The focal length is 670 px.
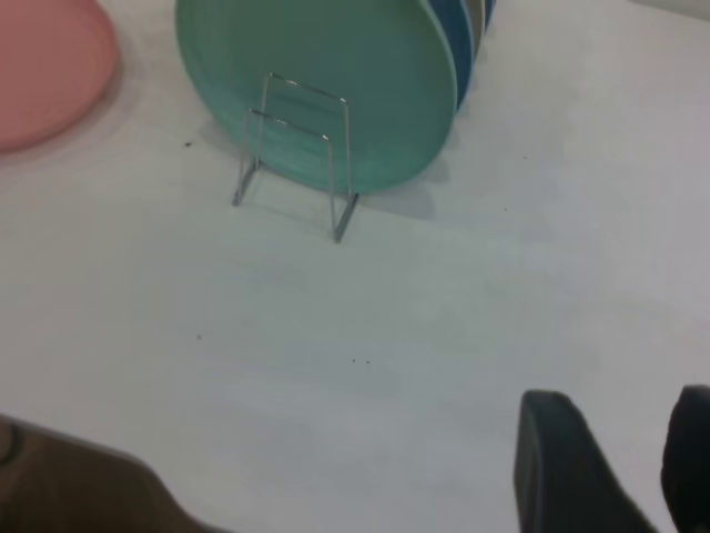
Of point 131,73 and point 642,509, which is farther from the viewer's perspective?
point 131,73

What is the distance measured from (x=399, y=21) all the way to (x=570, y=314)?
240 millimetres

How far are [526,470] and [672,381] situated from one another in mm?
405

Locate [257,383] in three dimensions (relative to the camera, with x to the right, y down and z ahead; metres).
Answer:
(-0.060, 0.074, 0.445)

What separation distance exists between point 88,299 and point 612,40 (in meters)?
0.528

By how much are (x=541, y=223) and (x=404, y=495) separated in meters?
0.241

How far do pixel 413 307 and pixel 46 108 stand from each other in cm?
33.4

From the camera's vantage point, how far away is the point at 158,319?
1.523ft

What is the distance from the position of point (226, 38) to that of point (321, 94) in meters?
0.072

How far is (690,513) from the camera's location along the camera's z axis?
0.392 ft

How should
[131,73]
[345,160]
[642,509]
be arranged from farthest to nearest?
1. [131,73]
2. [345,160]
3. [642,509]

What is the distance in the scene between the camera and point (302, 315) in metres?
0.474

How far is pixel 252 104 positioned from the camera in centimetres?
48.9

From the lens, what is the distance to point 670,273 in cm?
51.7

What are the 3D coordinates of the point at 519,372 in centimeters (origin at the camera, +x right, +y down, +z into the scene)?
(11.7, 6.9, 46.5)

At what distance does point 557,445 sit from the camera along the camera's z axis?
4.04 inches

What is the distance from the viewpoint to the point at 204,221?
0.509m

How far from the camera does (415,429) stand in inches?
17.22

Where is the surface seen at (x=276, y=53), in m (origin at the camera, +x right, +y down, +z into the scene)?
(-0.048, -0.144, 0.446)

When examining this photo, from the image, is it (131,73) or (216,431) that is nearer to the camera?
(216,431)

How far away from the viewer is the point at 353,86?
44.3 centimetres

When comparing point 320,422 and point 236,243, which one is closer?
point 320,422

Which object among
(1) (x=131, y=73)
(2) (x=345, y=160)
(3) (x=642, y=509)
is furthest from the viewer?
(1) (x=131, y=73)
